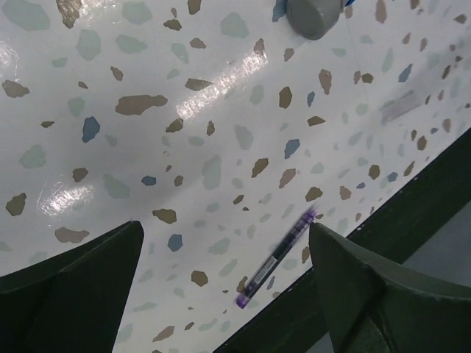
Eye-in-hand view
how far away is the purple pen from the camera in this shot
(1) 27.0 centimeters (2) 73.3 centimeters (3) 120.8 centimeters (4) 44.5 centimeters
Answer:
(1)
